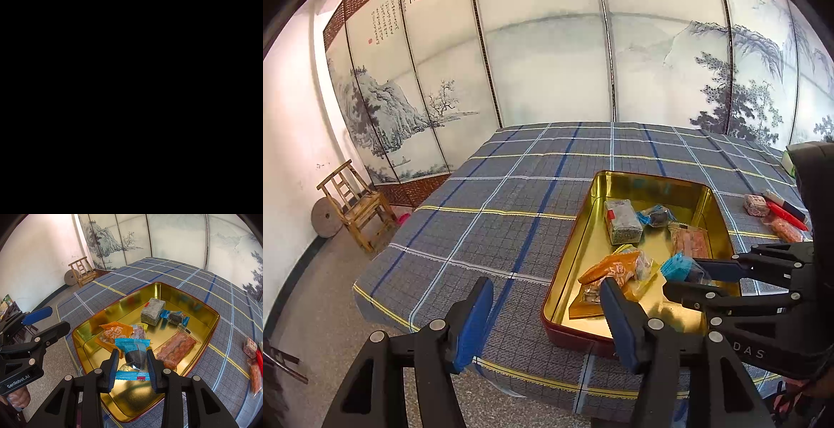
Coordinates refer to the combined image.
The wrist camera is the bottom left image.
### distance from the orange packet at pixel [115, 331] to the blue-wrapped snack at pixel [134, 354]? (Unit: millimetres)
approx. 73 mm

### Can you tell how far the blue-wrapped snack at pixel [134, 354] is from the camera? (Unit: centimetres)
approx. 10.6 cm

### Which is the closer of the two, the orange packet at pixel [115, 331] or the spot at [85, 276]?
the orange packet at pixel [115, 331]

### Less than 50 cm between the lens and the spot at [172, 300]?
yes

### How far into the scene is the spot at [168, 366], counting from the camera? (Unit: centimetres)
approx. 13.0 cm

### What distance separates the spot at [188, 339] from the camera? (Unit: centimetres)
approx. 15.0 cm

